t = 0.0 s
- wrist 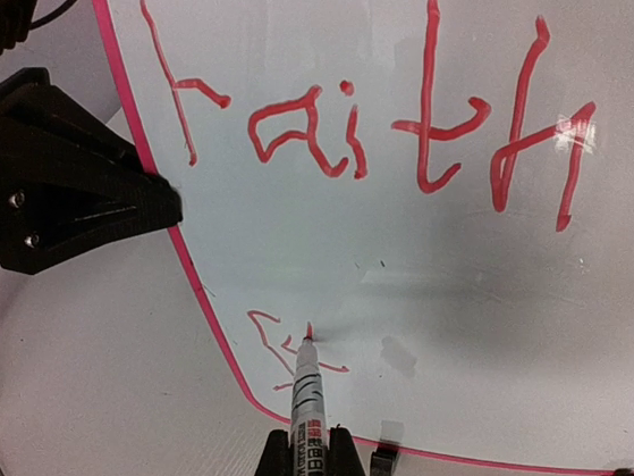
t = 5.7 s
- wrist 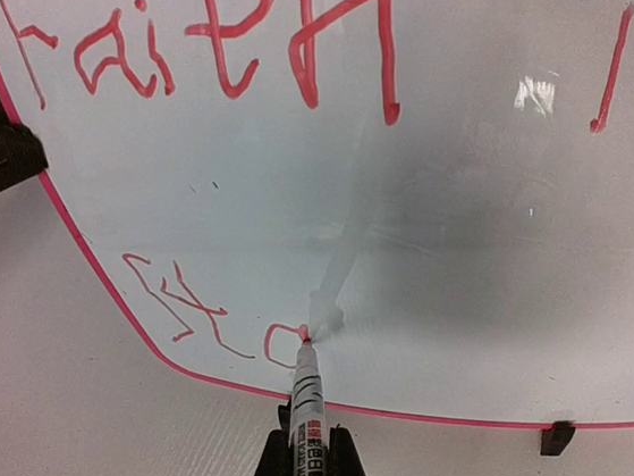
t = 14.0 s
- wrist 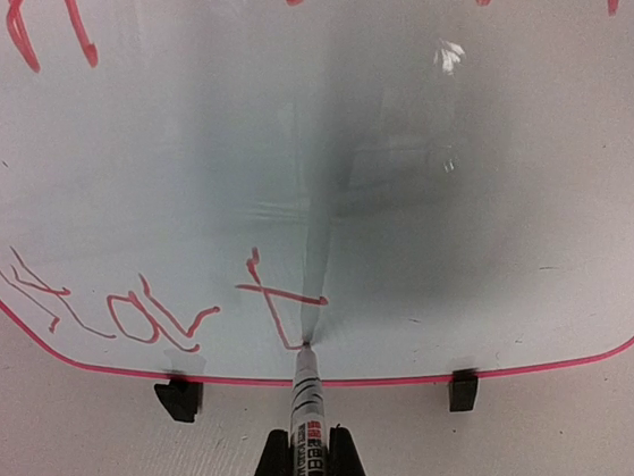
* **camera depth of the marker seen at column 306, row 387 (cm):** 11.7
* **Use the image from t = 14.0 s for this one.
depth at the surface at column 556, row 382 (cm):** 19.3
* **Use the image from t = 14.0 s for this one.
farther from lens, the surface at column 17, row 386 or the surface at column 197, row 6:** surface at column 17, row 386
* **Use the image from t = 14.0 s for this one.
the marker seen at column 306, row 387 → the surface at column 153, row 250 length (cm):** 6.8
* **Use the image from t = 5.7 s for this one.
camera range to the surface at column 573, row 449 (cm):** 18.5
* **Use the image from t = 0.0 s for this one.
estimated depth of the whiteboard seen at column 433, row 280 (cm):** 11.9
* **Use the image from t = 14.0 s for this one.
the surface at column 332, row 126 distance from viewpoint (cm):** 8.9
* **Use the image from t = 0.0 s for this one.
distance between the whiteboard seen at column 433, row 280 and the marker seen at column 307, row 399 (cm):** 5.3
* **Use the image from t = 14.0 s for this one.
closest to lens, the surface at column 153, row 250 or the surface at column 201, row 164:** surface at column 201, row 164
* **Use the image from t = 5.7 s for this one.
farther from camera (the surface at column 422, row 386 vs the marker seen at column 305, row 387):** surface at column 422, row 386
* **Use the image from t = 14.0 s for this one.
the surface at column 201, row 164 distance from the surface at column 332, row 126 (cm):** 3.6
